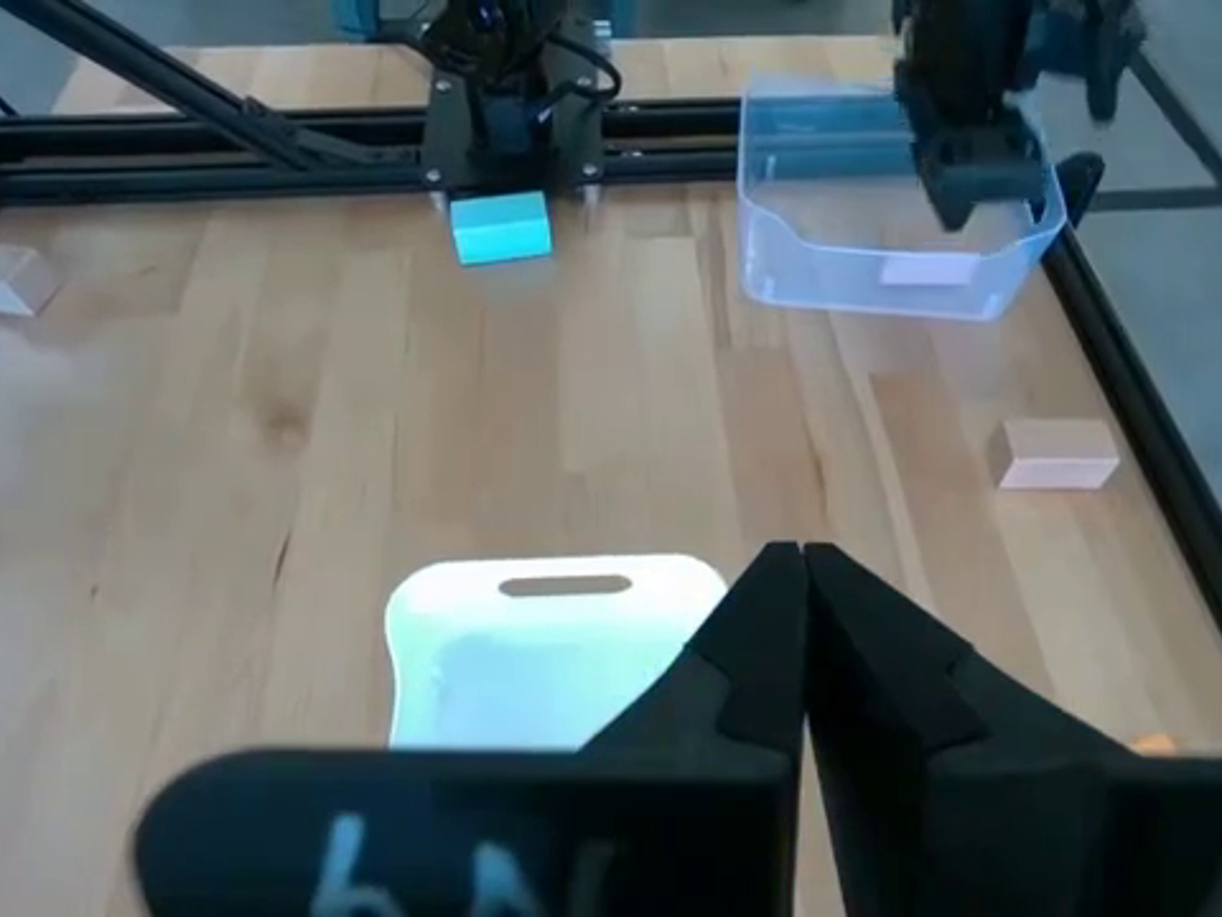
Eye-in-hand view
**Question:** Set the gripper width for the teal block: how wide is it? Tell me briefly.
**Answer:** Somewhere near 39 millimeters.

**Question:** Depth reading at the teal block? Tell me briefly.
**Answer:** 539 millimeters, roughly.

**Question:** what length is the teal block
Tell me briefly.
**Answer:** It's about 61 millimeters long.

